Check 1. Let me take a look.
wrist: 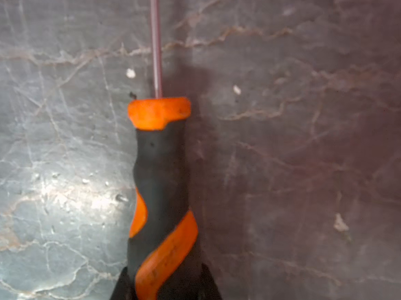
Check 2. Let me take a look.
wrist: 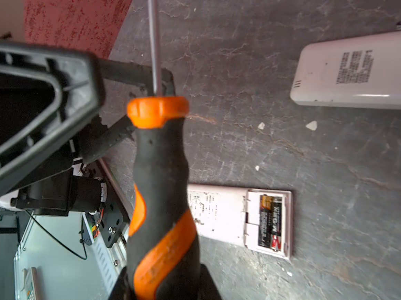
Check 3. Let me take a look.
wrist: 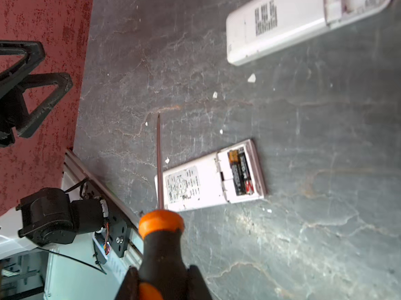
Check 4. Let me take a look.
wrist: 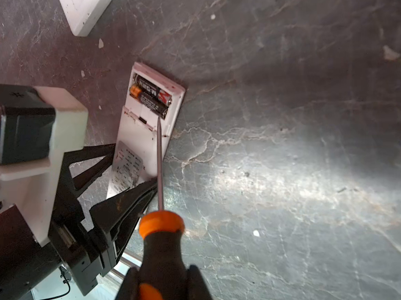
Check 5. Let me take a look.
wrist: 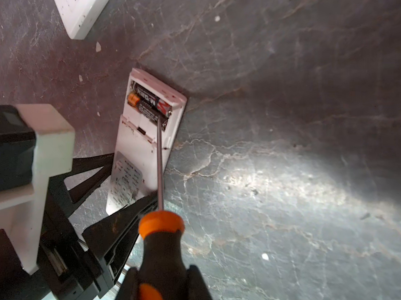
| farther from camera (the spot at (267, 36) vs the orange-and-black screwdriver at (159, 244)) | spot at (267, 36) |
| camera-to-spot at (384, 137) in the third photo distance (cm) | 19.3 |
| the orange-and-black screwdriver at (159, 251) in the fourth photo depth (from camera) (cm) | 8.5 |
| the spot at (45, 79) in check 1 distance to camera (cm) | 7.8 |
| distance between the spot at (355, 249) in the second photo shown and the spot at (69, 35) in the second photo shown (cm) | 65.5 |
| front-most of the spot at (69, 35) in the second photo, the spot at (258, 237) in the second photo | spot at (258, 237) in the second photo |
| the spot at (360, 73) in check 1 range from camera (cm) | 8.9 |
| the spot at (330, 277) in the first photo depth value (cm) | 10.4 |
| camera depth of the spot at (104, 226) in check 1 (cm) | 9.2 |
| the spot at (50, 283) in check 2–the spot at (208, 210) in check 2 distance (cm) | 51.6 |
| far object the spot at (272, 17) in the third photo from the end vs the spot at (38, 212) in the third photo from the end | spot at (38, 212) in the third photo from the end |
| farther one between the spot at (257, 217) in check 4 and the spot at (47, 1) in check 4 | spot at (47, 1) in check 4 |
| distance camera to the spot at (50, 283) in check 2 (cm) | 51.9 |
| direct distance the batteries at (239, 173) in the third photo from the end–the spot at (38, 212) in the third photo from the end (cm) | 33.2 |
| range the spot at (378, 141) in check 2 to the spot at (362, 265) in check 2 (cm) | 9.0 |
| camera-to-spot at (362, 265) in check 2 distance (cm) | 20.0 |
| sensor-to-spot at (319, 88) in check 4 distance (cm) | 14.1 |
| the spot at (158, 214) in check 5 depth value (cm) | 9.5 |
